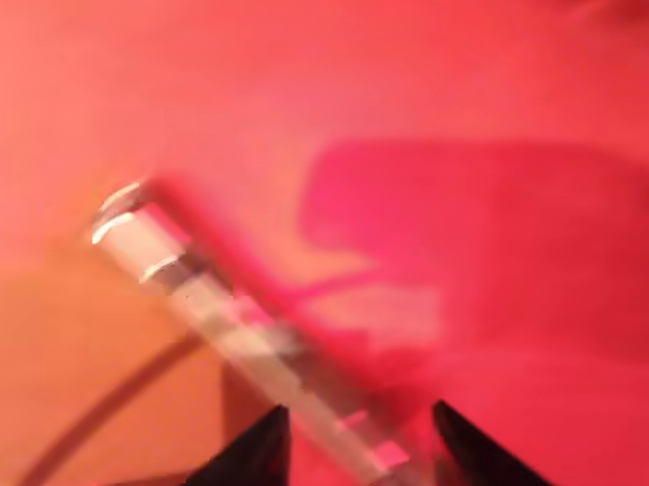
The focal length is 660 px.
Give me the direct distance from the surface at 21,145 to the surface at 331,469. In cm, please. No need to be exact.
11 cm
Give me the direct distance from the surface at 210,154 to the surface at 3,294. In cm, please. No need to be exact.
5 cm
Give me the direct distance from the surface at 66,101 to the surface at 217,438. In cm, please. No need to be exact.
8 cm
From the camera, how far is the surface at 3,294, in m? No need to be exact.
0.14 m, roughly.
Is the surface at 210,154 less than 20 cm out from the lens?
yes
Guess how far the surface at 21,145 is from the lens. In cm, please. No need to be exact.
Looks like 14 cm.
